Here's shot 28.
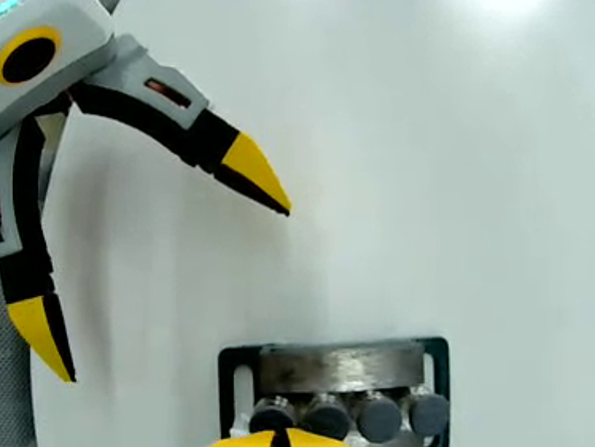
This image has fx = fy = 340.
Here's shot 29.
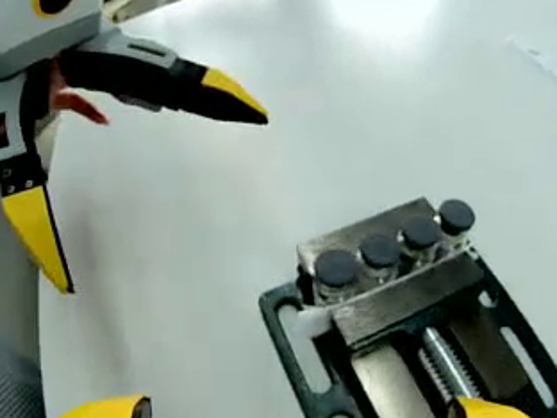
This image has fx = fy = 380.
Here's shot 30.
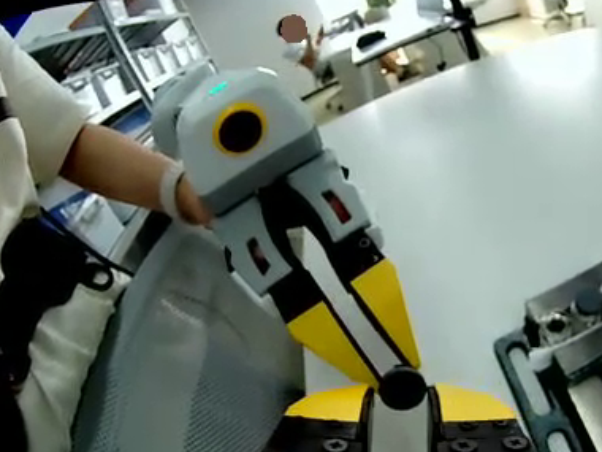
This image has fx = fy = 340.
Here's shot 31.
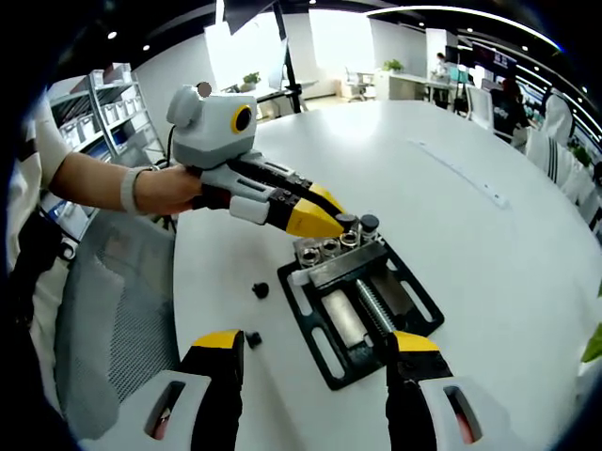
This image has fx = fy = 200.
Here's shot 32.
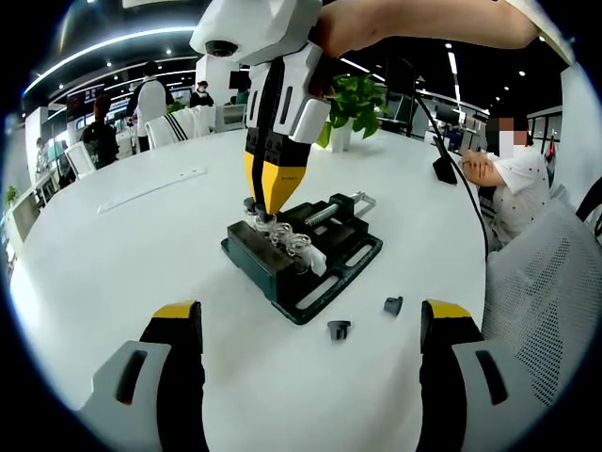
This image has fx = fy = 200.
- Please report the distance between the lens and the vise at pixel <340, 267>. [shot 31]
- 7.3 inches.
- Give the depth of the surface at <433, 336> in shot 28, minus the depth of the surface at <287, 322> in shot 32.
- 1.4 inches.
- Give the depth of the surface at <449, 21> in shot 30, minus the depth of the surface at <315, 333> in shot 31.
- 18.4 inches.
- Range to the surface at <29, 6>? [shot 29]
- 5.6 inches.
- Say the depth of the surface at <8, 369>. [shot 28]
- 7.2 inches.
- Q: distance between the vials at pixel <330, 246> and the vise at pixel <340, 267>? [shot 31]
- 1.0 inches.
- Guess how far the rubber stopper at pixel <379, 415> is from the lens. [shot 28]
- 4.6 inches.
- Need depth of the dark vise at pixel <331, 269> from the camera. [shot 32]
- 8.0 inches.
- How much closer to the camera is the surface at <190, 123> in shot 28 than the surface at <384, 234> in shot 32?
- 4.6 inches.
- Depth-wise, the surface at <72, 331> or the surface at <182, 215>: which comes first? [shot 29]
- The surface at <72, 331>.
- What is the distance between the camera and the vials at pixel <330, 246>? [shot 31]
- 7.7 inches.
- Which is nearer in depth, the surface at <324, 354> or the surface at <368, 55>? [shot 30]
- The surface at <324, 354>.
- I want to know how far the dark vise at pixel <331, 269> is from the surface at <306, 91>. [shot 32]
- 6.5 inches.
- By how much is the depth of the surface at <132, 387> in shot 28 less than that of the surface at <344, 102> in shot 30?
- 96.7 inches.
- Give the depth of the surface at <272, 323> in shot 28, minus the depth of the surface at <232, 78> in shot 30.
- 1.2 inches.
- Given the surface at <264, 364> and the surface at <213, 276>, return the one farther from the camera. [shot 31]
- The surface at <213, 276>.
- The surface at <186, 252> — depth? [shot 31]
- 11.2 inches.
